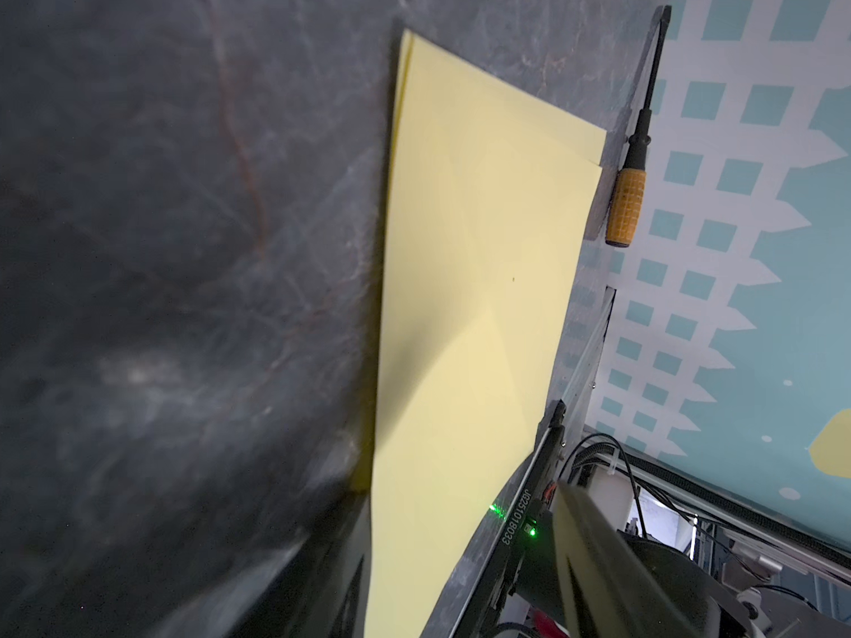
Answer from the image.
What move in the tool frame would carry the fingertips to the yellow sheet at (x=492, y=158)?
1.1 centimeters to the right, 7.4 centimeters up, 5.2 centimeters forward.
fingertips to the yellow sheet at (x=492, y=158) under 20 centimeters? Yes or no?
Yes.
